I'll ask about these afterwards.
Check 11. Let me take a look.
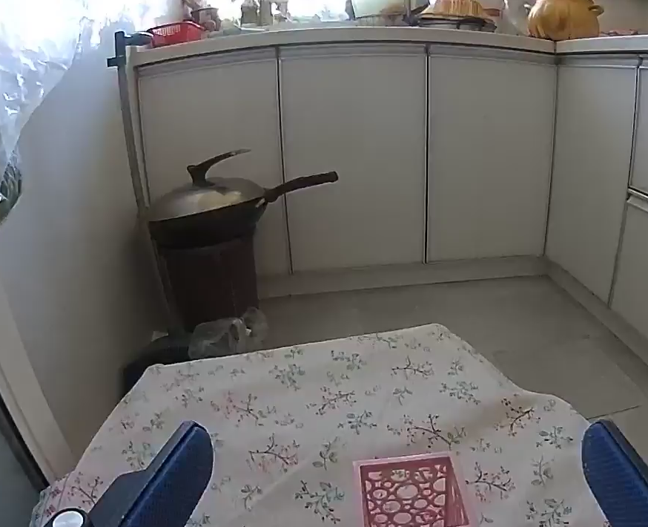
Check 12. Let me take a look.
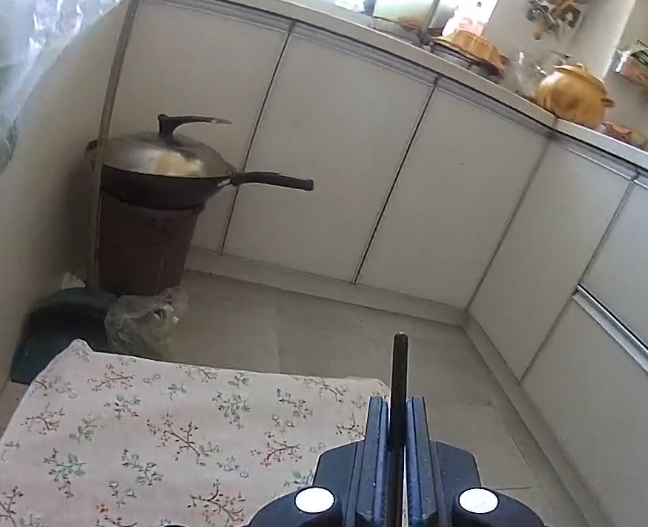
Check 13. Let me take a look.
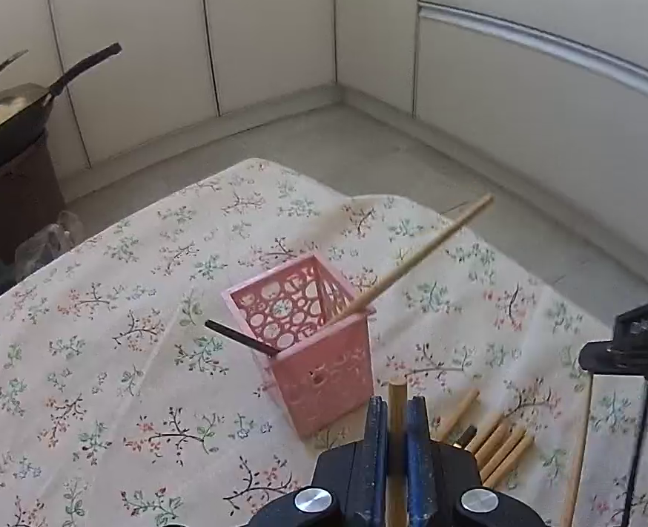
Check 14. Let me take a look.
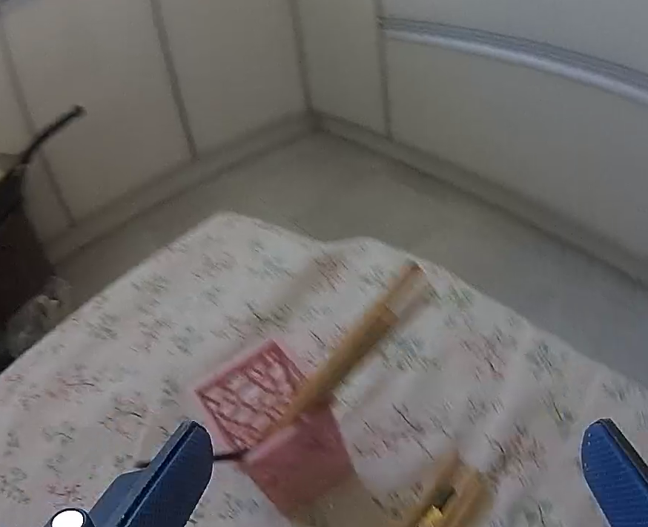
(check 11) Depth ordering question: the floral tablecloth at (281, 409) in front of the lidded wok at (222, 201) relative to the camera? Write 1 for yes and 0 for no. 1
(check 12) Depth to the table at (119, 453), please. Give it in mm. 410 millimeters.
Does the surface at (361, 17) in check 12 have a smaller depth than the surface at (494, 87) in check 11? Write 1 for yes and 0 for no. 0
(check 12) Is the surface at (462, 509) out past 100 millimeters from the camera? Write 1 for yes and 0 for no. 0
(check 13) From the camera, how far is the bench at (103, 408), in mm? 358 millimeters.
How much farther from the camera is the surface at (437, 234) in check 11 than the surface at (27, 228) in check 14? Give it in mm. 467 millimeters.
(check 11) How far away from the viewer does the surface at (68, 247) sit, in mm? 799 millimeters.
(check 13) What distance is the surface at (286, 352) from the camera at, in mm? 263 millimeters.
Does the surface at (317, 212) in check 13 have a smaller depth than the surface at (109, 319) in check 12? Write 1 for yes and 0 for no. 1
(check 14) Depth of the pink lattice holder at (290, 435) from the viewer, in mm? 260 millimeters.
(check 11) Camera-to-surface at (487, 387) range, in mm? 513 millimeters.
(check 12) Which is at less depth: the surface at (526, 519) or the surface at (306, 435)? The surface at (526, 519).
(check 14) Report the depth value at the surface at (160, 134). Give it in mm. 1202 millimeters.
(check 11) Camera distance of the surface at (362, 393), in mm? 534 millimeters.
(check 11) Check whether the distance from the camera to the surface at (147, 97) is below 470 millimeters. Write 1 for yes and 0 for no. 0
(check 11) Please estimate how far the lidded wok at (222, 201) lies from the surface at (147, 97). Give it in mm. 453 millimeters.
